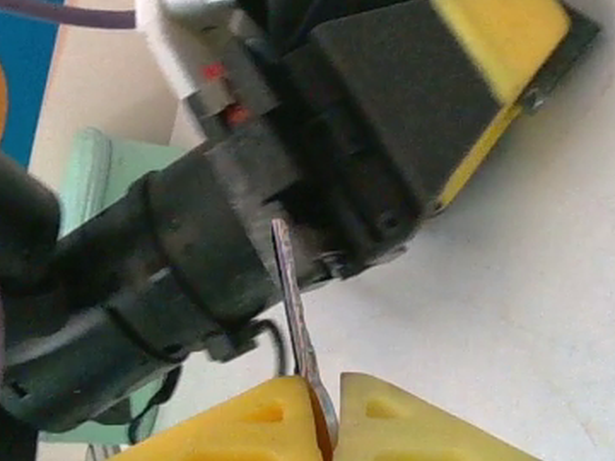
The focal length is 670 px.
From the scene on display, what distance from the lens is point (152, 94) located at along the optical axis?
0.741 metres

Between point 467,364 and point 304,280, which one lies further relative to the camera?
point 467,364

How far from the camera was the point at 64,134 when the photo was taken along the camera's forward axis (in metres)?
0.713

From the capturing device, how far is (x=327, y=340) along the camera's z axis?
1.059ft

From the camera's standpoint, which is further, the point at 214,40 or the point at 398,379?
the point at 398,379

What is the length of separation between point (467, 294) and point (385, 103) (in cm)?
9.3

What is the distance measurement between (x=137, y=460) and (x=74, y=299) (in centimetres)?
13.9

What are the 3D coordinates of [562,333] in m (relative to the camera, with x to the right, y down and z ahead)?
(0.074, 0.030, 0.196)

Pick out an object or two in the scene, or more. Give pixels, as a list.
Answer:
- key [289,311]

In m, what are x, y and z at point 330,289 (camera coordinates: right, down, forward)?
(0.011, 0.028, 0.327)

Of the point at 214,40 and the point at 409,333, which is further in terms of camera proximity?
the point at 409,333

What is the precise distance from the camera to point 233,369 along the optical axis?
427 mm

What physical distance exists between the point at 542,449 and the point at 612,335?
1.66 inches

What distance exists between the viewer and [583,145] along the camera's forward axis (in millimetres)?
199

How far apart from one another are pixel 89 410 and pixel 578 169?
0.555 feet

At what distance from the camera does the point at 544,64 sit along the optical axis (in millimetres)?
193

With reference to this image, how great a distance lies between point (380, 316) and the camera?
0.284 metres

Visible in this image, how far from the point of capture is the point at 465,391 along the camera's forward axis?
230 millimetres
